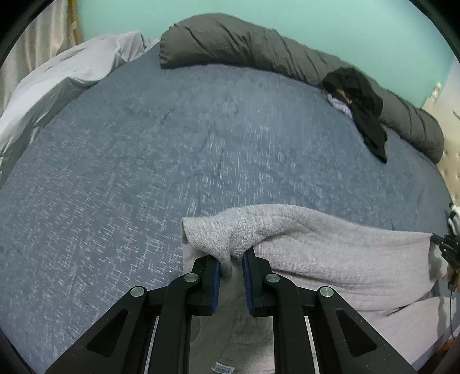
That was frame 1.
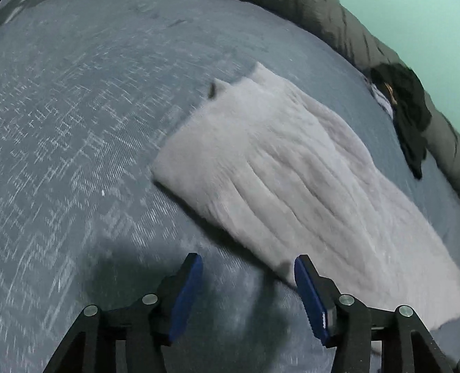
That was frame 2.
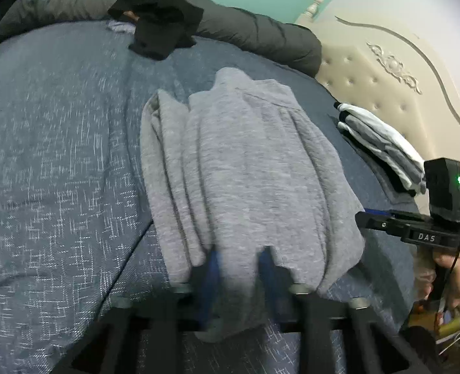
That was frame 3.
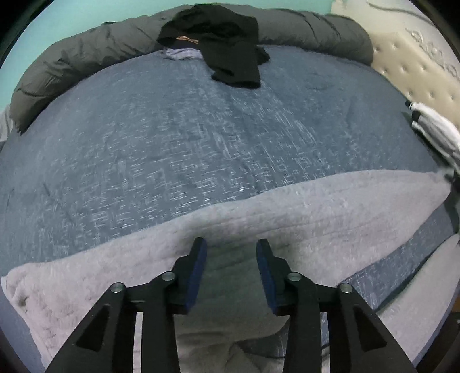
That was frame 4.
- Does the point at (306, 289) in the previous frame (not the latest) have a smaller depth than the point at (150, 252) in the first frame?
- yes
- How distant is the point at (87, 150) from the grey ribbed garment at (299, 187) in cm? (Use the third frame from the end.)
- 15.1cm
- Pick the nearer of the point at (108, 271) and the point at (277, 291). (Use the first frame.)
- the point at (277, 291)
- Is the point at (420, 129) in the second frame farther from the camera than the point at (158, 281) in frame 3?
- yes
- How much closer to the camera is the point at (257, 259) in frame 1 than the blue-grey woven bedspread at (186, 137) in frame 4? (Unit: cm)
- 13.8cm
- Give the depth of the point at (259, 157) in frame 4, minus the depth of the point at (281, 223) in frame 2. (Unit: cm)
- 9.4cm
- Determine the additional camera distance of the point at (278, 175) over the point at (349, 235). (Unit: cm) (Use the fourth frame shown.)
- 5.3cm
